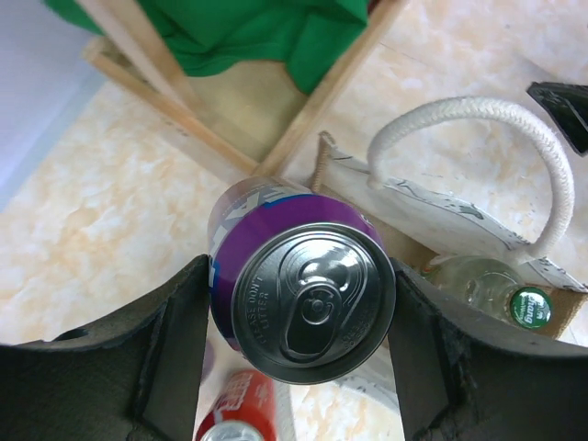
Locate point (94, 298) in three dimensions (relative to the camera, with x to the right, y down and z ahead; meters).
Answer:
(-0.226, 0.085, 0.392)

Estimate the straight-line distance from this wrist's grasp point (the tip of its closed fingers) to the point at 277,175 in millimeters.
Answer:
222

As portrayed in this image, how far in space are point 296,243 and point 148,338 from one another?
0.046 m

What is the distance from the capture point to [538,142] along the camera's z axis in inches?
6.31

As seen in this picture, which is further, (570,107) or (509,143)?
(509,143)

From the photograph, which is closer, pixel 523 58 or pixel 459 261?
pixel 459 261

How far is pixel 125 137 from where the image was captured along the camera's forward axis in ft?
1.341

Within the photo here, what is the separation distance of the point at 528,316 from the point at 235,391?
244 mm

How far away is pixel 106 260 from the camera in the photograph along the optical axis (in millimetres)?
396

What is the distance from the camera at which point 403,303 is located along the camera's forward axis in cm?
11.0

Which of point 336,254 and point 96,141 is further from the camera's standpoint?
point 96,141

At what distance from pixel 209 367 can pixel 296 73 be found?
1.086 ft

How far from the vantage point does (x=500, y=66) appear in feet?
1.345

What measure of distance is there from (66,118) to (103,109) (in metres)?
0.045

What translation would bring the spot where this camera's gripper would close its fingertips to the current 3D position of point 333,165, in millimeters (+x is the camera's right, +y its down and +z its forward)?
(26, -63, 136)

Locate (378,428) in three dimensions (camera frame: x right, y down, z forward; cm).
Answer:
(8.5, 22.0, 37.7)

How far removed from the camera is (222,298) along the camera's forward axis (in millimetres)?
110

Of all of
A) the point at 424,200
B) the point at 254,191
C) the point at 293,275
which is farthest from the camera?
the point at 424,200

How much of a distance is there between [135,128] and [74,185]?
9.4cm

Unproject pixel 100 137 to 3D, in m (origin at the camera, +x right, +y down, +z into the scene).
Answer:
(-0.228, -0.096, 0.409)

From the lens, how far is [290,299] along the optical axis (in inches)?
4.24

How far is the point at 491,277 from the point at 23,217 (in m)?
0.479

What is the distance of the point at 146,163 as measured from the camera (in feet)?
1.330

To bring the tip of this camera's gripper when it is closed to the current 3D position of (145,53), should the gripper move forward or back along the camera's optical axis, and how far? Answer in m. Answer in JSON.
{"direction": "forward", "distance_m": 0.094}

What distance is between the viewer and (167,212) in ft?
1.312

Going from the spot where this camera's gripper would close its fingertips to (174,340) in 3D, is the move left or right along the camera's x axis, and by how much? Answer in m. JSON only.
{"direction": "left", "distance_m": 0.033}

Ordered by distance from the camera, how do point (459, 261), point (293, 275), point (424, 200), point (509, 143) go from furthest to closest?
point (509, 143) → point (459, 261) → point (424, 200) → point (293, 275)
